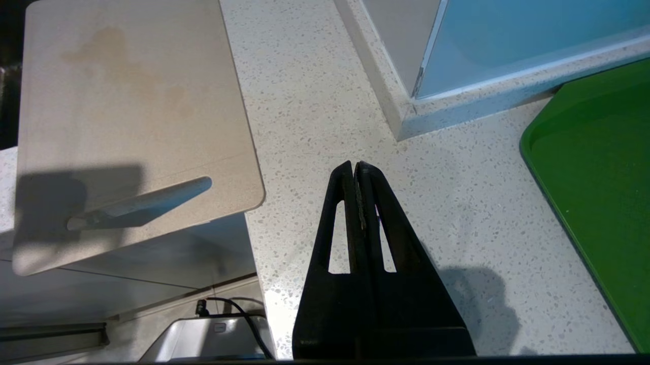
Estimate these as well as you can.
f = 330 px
> Quick one: depth of the green tray at [599, 168] in inches? Leave out the unit.
12.1
> Quick one: depth of the spot at [546, 27] in inches? Leave out the unit.
10.1
> Quick one: depth of the spot at [317, 55] in inches? Leave out the unit.
14.7
> Quick one: depth of the spot at [462, 108] in inches? Leave out the unit.
12.2
> Quick one: depth of the spot at [456, 188] in inches? Leave out the unit.
12.2
> Quick one: depth of the spot at [442, 135] in inches? Leave out the unit.
13.0
